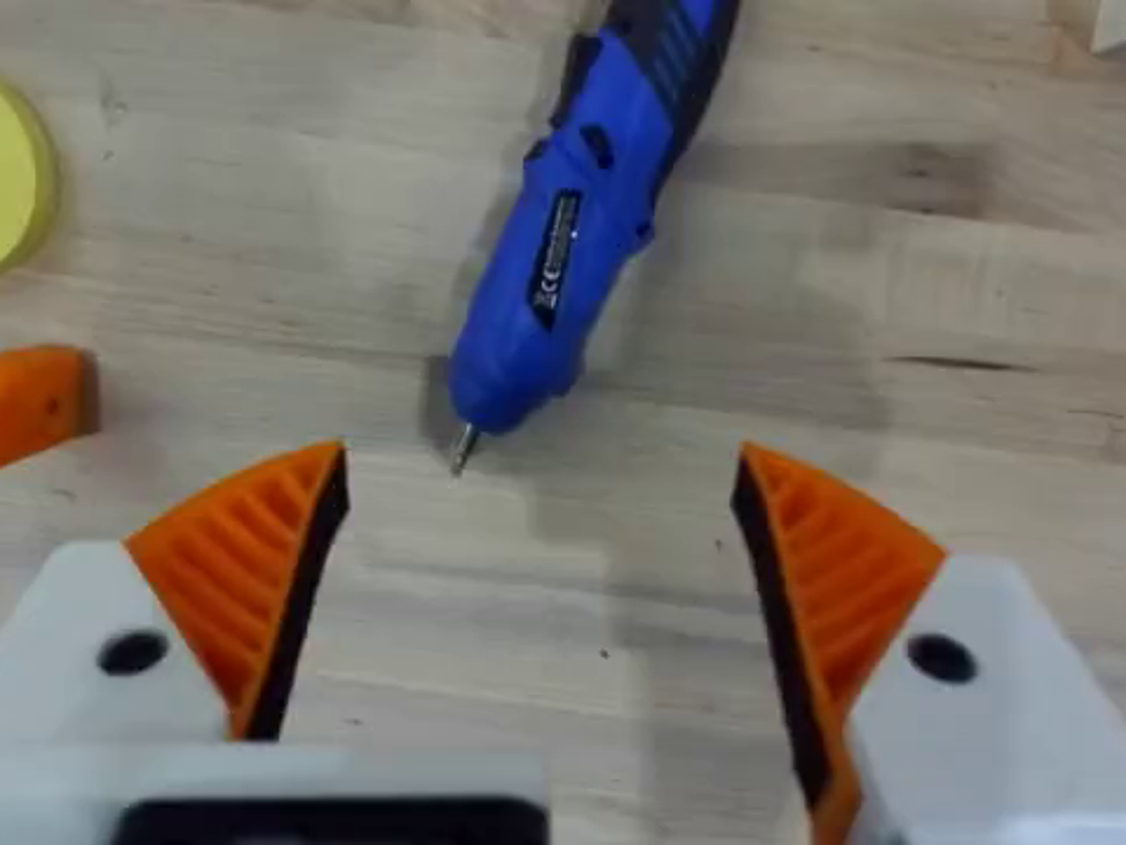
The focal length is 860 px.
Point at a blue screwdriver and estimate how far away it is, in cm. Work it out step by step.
Pixel: (648, 66)
Opposite edges: (514, 204), (634, 252)
Span in pixels = √((634 − 514)² + (252 − 204)²) = 129 px
Physical span ≈ 4.8 cm
Depth = focal length × physical span ÷ span in pixels = 860 × 4.8 ÷ 129 = 32.0 cm
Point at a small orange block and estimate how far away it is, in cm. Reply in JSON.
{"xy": [17, 402], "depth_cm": 32.3}
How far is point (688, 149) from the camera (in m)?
0.346
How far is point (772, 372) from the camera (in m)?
0.361
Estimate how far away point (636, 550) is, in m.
0.375
